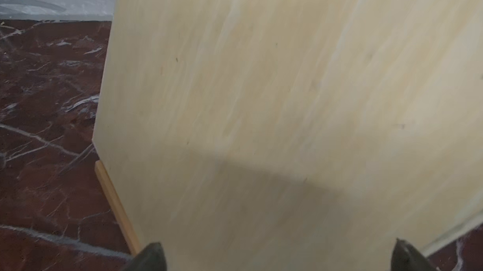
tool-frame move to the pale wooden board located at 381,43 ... 1.7 in to the right, then 2.4 in up, then 1.8 in forward
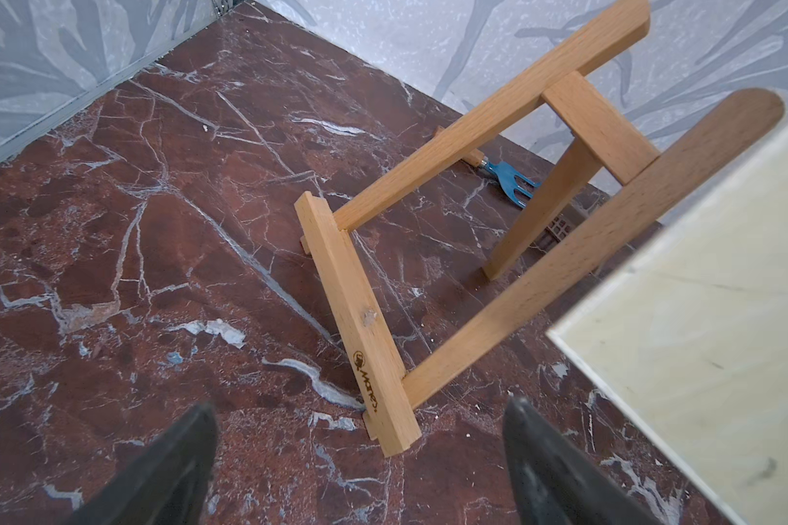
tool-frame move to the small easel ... 5.3 in to the right, then 1.7 in up, then 3.0 in forward
